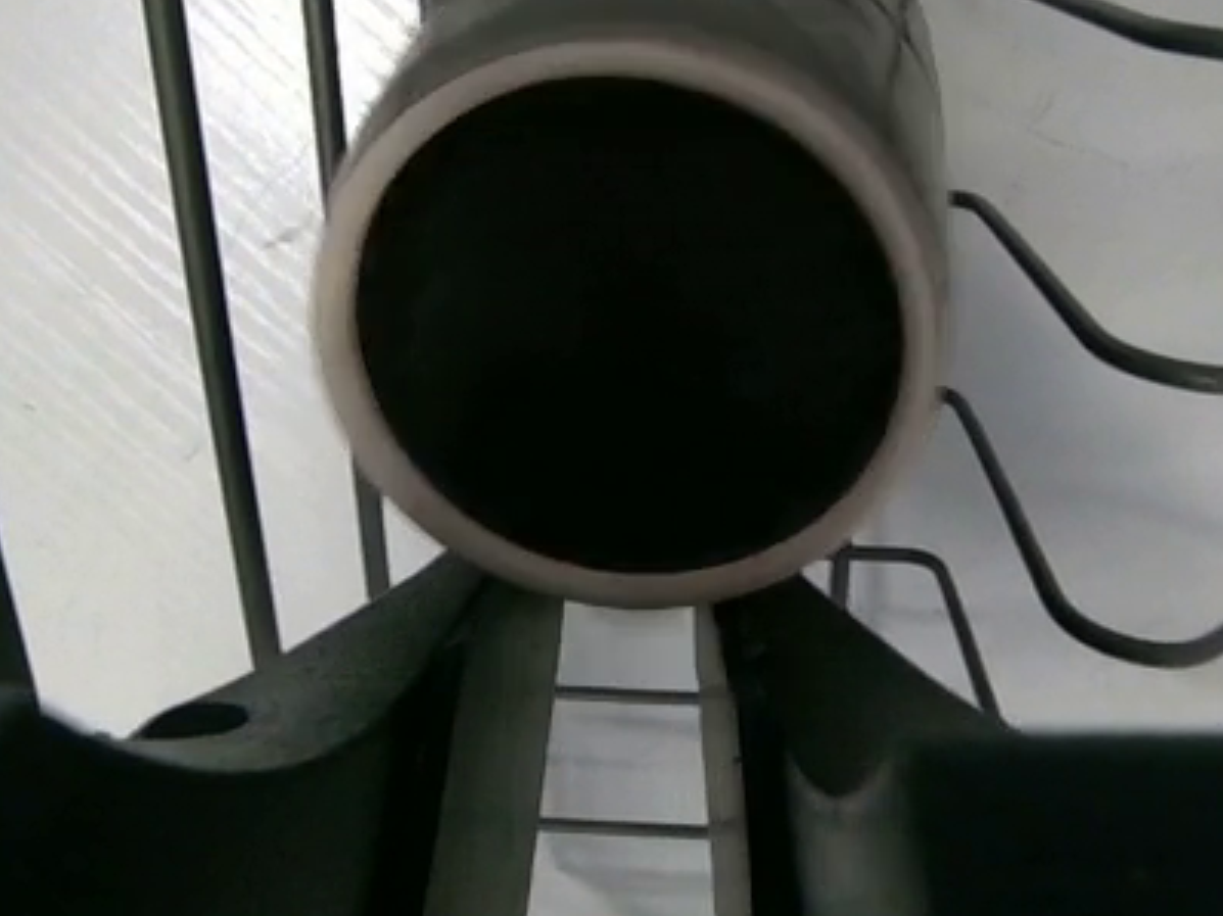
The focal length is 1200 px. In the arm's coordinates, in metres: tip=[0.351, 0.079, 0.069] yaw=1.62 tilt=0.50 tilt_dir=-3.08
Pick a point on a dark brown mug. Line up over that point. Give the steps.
Dark brown mug: pixel (632, 301)
Going straight down, the gripper lands at: (644, 330)
Offset right in the image ≈ 0.003 m
Offset up in the image ≈ 0.040 m
Image right, in the arm's axes = (cos(yaw), sin(yaw)) = (cos(1.62), sin(1.62)) = (-0.049, 0.999)
Image up, in the arm's axes = (-sin(yaw), cos(yaw)) = (-0.999, -0.049)
Move = offset right * image right + offset up * image up = 0.003 * (-0.049, 0.999) + 0.040 * (-0.999, -0.049) = (-0.040, 0.001) m
Target = tip + move = (0.351, 0.079) + (-0.040, 0.001) = (0.311, 0.080) m
Distance to move = sqrt((-0.040)^2 + 0.001^2) = 0.040 m
Already lined up (within 0.02 m)? 0.040 >= 0.02, so no
